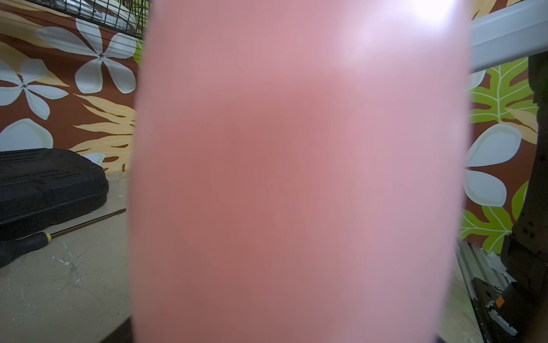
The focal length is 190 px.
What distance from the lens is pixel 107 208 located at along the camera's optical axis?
340 millimetres

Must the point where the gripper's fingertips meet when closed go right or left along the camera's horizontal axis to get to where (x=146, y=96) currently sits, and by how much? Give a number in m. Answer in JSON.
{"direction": "left", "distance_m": 0.047}

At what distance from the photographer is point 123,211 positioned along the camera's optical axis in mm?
343

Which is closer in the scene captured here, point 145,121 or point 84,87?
point 145,121

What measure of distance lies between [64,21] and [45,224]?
325 mm

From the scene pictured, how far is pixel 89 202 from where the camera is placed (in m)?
0.308

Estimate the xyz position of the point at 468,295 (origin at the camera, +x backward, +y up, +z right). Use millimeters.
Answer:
(-371, -229, 379)

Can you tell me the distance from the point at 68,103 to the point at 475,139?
0.966 m

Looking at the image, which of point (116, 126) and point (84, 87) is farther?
point (116, 126)

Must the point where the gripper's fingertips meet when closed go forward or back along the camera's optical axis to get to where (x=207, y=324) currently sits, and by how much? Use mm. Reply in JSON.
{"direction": "back", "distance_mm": 27}

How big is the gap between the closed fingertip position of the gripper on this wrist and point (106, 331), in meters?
0.221

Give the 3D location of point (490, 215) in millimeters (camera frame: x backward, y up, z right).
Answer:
(-528, -119, 601)

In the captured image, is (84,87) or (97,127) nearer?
(84,87)

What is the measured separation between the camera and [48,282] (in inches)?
8.61

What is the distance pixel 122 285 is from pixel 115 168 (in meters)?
0.350

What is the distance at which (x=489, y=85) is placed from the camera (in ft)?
1.605

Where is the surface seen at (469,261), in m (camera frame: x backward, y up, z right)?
(-0.477, -0.215, 0.491)

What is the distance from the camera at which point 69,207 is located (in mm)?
286

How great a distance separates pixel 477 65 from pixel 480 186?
0.467 m

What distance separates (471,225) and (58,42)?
41.18 inches

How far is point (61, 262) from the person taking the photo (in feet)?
0.791

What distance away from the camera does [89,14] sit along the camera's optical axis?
0.259 m

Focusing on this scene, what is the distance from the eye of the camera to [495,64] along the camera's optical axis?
235 mm

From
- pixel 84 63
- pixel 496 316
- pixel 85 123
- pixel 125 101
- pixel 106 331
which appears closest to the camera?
pixel 106 331

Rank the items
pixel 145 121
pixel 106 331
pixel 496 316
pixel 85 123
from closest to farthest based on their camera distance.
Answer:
pixel 145 121 < pixel 106 331 < pixel 496 316 < pixel 85 123

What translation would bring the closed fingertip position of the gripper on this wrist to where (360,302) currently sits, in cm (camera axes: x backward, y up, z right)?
(2.6, 0.5, 3.2)

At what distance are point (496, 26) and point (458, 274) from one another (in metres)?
0.451
